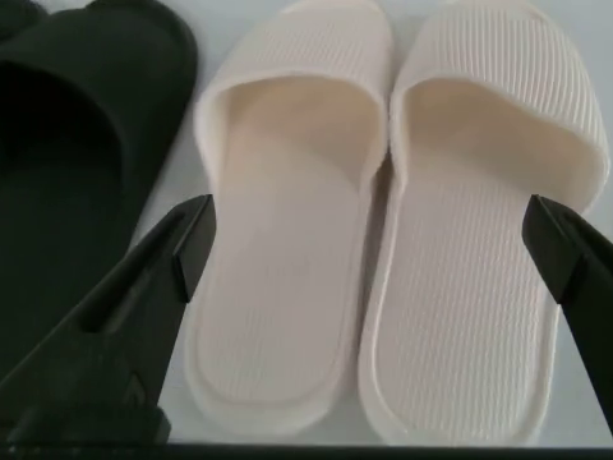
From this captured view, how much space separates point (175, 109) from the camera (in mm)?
289

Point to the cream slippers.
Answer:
(276, 294)

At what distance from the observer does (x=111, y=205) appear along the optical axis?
26.9cm

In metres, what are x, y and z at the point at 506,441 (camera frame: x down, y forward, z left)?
(0.091, 0.171, -0.086)

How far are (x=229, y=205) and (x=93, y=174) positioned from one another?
0.299 feet

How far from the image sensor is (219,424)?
202 mm

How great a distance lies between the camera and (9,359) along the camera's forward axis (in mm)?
227

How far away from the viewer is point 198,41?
1.037 ft

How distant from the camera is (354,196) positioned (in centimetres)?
24.7

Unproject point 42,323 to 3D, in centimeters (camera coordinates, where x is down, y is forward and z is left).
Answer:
(5.1, 24.0, 14.3)

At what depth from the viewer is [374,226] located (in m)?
0.239

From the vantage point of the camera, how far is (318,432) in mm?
193
